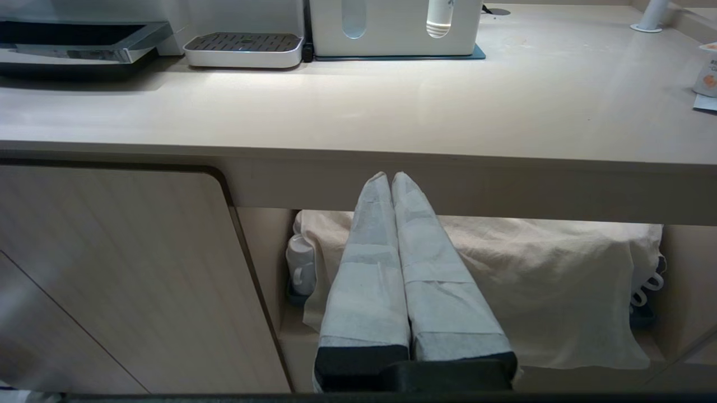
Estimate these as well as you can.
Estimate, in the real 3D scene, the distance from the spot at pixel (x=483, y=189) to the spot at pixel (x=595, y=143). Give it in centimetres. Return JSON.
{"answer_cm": 14.3}
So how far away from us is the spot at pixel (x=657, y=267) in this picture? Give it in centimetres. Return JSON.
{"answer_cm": 72.7}
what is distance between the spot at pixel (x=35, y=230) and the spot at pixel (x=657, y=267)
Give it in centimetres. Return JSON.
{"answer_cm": 111.5}
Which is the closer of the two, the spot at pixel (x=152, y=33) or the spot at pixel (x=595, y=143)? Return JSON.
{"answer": "spot at pixel (x=595, y=143)"}
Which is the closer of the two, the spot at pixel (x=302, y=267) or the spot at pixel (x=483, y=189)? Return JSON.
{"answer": "spot at pixel (x=483, y=189)"}
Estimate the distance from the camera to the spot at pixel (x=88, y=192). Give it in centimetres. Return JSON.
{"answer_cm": 48.9}
